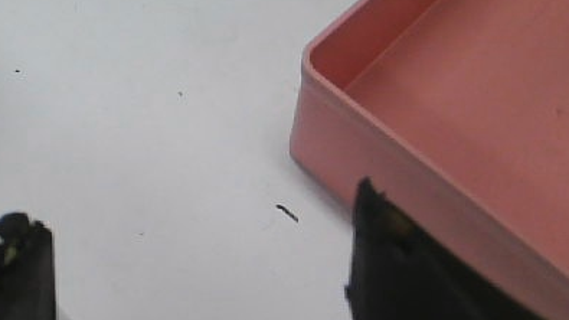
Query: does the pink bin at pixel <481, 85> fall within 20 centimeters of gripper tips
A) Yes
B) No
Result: B)
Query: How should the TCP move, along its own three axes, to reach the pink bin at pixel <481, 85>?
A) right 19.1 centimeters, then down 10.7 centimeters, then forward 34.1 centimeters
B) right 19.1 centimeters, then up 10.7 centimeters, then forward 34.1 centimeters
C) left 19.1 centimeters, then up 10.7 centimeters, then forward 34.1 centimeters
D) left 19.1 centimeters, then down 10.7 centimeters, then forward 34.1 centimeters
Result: A)
